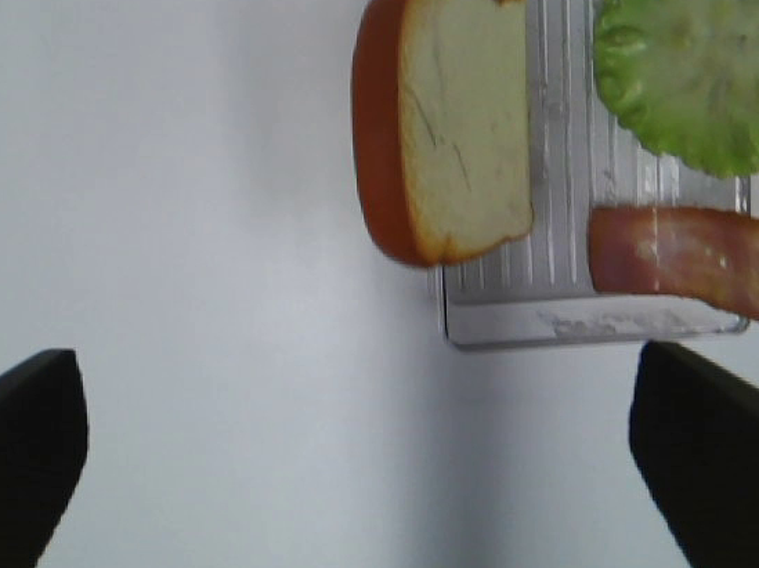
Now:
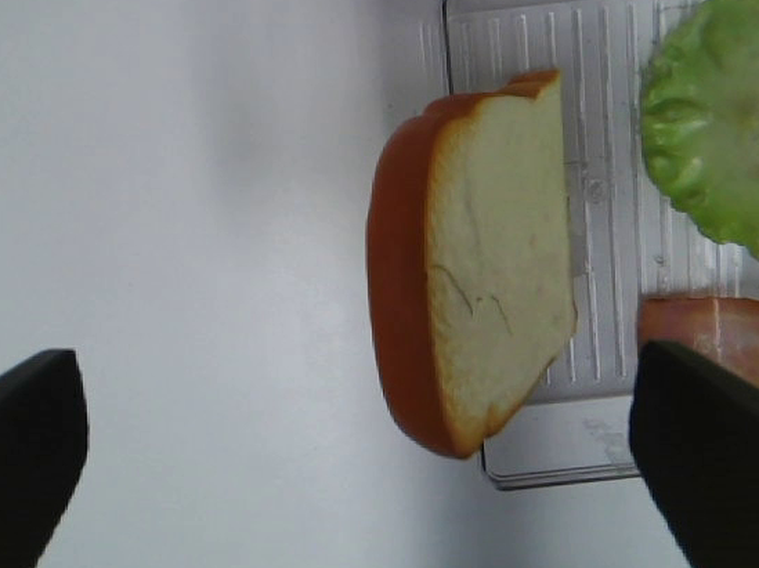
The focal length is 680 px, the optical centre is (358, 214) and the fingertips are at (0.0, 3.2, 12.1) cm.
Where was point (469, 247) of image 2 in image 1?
[435, 91]
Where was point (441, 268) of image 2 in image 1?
[411, 93]
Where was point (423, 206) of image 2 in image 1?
[398, 33]
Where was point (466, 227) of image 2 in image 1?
[433, 73]
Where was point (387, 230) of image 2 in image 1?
[371, 54]
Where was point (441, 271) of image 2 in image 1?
[411, 95]
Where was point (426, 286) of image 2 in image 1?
[397, 99]
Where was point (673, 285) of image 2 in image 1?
[620, 198]
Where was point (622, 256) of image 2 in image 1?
[576, 170]
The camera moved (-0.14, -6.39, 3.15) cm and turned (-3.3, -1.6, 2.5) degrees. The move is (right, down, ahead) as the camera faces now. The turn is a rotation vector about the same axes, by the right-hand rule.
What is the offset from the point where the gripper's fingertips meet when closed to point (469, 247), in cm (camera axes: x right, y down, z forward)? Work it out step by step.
Same point in image 1: (435, 91)
Lens distortion: small
Corrected for the turn = (435, 91) rotated by (3.3, 1.6, -2.5) degrees = (449, 46)
Shift in y = 46 − 247 = -201 px
Pixels from centre = 46 − 214 = -168 px
Depth = (focal length × move down − pixels from centre × move ahead) ÷ shift = (680 × (-6.39) − (-168) × 3.15) ÷ (-201) = (-4345.2 − (-529.2)) ÷ (-201) = -3816 ÷ (-201) = 19.0 cm
Right of the camera = (x − centre x) × depth ÷ focal length = (469 − 358) × 19.0 ÷ 680 = 3.1 cm
Down from the camera = (y − centre y) × depth ÷ focal length = (247 − 214) × 19.0 ÷ 680 = 0.9 cm
From the fingertips = (right, down, depth) − fingertips = (3.1, 0.9, 19.0) − (0.0, 3.2, 12.1) = (3.1, -2.3, 6.9) cm
Is that point where the fingertips would close? no
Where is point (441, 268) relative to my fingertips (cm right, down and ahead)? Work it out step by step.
Same point in image 1: (411, 93)
Lens distortion: small
Corrected for the turn = (411, 93) rotated by (3.3, 1.6, -2.5) degrees = (425, 49)
Shift in y = 49 − 268 = -219 px
Pixels from centre = 49 − 214 = -165 px
Depth = (focal length × move down − pixels from centre × move ahead) ÷ shift = (680 × (-6.39) − (-165) × 3.15) ÷ (-219) = (-4345.2 − (-519.75)) ÷ (-219) = -3825.45 ÷ (-219) = 17.5 cm
Right of the camera = (x − centre x) × depth ÷ focal length = (441 − 358) × 17.5 ÷ 680 = 2.1 cm
Down from the camera = (y − centre y) × depth ÷ focal length = (268 − 214) × 17.5 ÷ 680 = 1.4 cm
From the fingertips = (right, down, depth) − fingertips = (2.1, 1.4, 17.5) − (0.0, 3.2, 12.1) = (2.1, -1.8, 5.4) cm
Is that point where the fingertips would close? no
